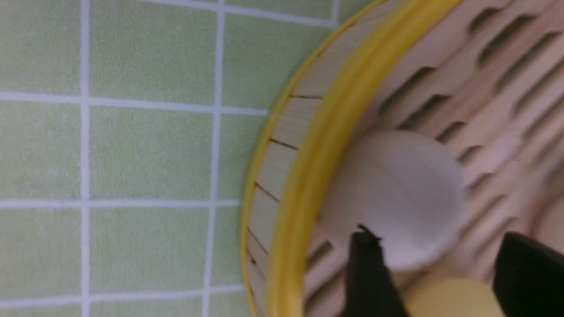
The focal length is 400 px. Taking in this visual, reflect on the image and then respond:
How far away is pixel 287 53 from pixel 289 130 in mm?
45

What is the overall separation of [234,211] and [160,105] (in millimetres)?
54

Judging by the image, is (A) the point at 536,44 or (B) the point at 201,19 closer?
(B) the point at 201,19

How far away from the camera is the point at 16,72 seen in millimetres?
139

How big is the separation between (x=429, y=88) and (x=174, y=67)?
102mm

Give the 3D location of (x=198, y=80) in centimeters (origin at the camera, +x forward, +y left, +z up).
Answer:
(15.9, 3.4, 3.3)

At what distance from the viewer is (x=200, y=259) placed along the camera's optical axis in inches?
6.75

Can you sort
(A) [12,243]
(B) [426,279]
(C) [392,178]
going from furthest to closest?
1. (B) [426,279]
2. (A) [12,243]
3. (C) [392,178]

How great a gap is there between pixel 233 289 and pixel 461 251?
0.336 feet

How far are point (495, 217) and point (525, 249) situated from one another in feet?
0.29

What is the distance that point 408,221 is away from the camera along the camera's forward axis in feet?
0.42

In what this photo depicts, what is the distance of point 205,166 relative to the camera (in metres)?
0.17

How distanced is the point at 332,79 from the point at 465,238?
0.335 feet

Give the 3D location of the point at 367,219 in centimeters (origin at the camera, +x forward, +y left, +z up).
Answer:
(12.9, -2.7, -1.8)

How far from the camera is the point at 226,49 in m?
0.16

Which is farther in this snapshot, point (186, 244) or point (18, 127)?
point (186, 244)

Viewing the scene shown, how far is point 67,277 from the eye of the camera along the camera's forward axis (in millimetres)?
156

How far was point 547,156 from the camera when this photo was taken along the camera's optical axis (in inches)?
7.47

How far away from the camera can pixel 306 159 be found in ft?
0.38

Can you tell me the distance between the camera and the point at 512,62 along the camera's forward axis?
0.572 feet

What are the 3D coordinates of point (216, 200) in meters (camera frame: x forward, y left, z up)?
(0.169, 0.029, -0.016)

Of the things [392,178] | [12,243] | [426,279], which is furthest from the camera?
[426,279]

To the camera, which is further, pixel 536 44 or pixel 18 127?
pixel 536 44
